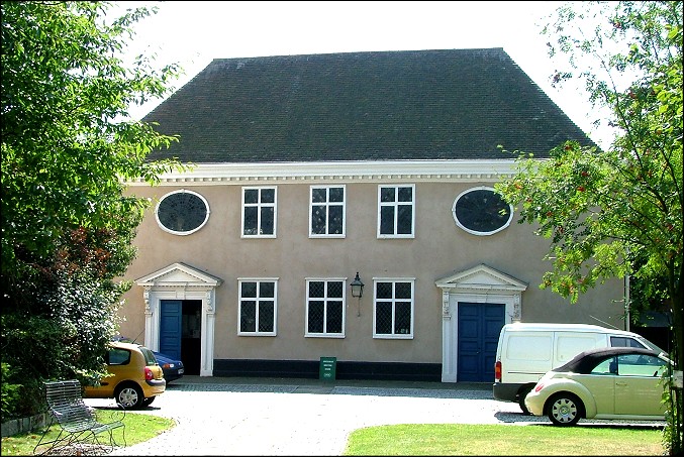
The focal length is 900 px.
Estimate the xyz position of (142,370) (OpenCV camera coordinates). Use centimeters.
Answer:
(-447, 320, 2020)

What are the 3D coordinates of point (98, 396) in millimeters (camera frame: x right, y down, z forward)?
(-5491, 3805, 20297)

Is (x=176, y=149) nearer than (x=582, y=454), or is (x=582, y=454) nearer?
(x=582, y=454)

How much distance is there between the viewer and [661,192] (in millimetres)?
13609

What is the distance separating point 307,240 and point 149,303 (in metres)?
5.63

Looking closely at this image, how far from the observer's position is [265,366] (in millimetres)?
29000

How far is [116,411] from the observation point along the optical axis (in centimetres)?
1919

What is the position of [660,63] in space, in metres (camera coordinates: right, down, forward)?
(5.10, -2.66, 14.44)

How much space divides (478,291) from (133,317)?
11.4 meters

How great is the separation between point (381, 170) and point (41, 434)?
15.8 meters

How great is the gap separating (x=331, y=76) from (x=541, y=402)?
18038 mm

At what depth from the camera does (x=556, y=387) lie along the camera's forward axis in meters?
17.9

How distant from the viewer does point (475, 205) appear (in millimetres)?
28391

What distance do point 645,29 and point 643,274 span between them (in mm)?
4061

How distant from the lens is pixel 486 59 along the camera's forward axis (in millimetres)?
32125

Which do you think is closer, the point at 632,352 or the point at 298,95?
the point at 632,352

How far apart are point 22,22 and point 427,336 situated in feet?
56.2

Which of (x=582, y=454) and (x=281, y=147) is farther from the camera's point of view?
(x=281, y=147)

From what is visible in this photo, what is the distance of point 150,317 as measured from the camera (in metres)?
29.6

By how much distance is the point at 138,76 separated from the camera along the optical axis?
17141mm

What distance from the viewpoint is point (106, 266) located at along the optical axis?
19469 mm

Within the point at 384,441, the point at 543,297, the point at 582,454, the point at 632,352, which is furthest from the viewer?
the point at 543,297

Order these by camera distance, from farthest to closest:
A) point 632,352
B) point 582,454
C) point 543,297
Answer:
point 543,297, point 632,352, point 582,454
